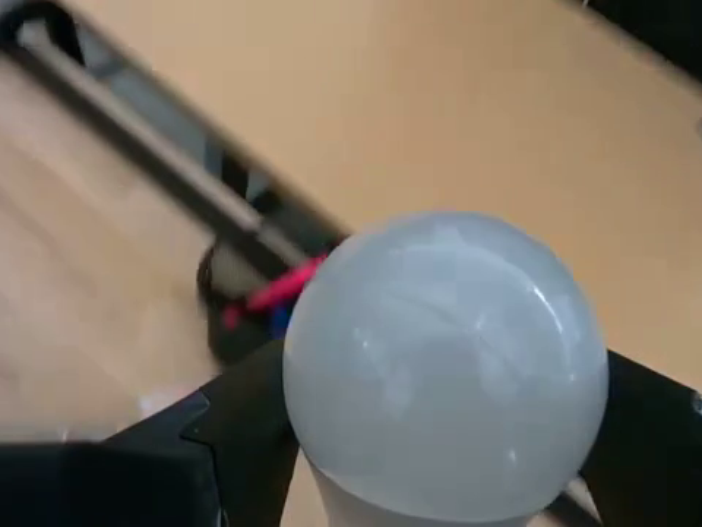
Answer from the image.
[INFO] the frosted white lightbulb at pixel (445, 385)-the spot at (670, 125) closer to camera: The frosted white lightbulb at pixel (445, 385).
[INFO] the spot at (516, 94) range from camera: 69.3 cm.
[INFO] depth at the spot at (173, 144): 50.3 cm.
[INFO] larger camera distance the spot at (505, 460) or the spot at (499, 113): The spot at (499, 113).
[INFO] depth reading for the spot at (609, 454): 7.8 cm.
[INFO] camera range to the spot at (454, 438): 6.9 cm.
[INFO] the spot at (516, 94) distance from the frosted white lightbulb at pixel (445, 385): 72.1 cm.
